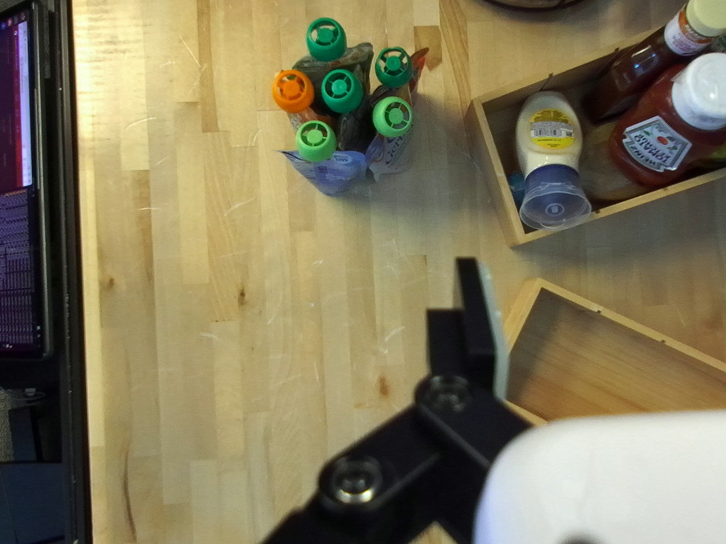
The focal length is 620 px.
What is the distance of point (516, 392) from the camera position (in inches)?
24.35

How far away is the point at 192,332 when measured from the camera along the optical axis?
25.40 inches

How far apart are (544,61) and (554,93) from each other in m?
0.067

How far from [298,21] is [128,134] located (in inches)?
8.30

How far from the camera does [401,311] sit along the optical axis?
63.5 cm

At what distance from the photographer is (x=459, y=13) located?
64.0 centimetres

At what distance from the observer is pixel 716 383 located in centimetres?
60.9

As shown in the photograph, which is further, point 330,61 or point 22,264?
point 22,264

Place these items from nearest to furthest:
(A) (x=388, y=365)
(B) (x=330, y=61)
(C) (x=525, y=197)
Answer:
(B) (x=330, y=61)
(C) (x=525, y=197)
(A) (x=388, y=365)

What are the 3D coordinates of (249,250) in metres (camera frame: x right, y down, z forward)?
(-0.116, -0.023, 0.645)

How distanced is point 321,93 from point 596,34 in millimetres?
331

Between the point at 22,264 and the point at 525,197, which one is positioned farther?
the point at 22,264

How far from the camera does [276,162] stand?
64.6 centimetres

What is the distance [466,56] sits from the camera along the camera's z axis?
63.8 centimetres

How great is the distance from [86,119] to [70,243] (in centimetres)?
12.9

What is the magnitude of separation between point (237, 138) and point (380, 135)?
0.202 meters

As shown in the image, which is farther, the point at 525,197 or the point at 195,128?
the point at 195,128

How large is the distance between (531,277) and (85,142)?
0.482m

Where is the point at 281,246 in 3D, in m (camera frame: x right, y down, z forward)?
(-0.083, -0.027, 0.643)

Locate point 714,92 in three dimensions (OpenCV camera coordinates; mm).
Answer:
(257, -132, 428)

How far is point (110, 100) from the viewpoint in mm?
656

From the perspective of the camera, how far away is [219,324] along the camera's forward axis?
64.4 centimetres

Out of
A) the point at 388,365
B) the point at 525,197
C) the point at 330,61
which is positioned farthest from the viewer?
the point at 388,365
